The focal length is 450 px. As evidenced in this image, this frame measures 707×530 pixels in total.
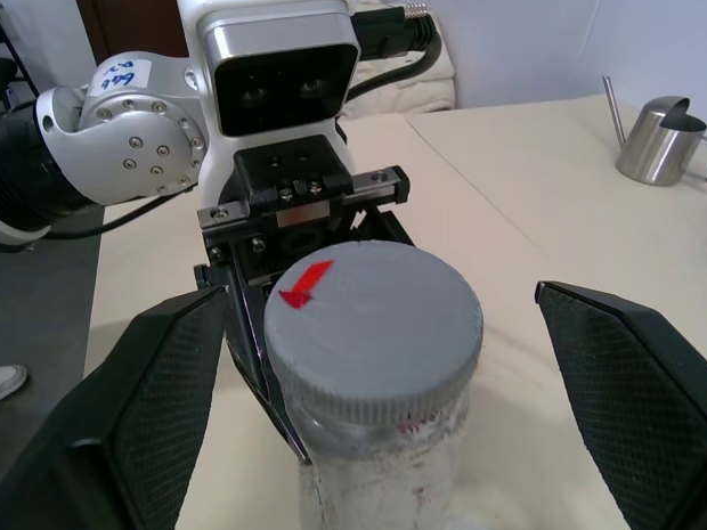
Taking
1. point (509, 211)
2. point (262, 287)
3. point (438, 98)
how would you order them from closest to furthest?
1. point (262, 287)
2. point (509, 211)
3. point (438, 98)

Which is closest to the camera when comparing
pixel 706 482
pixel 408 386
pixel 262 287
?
pixel 706 482

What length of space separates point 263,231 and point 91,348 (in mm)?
240

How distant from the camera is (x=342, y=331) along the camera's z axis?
91 millimetres

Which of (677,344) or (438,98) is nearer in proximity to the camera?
(677,344)

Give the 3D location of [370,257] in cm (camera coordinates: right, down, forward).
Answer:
(0.4, -0.2, 10.9)

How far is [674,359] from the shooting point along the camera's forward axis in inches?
2.58

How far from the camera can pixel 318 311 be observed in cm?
9.5

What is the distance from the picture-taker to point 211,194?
0.17 m

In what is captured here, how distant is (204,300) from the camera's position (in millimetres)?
87

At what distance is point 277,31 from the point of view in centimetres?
11.4

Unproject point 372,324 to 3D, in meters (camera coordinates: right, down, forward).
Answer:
(0.004, 0.012, 0.092)

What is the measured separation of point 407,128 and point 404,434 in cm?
59.3

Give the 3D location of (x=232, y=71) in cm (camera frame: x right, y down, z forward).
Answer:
(-3.1, -5.0, 11.6)

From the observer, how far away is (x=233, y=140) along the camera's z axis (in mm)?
153

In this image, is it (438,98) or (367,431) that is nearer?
(367,431)

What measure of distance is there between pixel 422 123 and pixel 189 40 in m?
0.57

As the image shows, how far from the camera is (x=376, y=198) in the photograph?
0.16 meters

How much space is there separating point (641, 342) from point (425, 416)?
0.04 meters

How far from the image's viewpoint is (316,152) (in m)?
0.16

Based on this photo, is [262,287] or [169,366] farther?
[262,287]

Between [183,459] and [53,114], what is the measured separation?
0.595 ft

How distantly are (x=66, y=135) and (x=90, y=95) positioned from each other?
22 millimetres
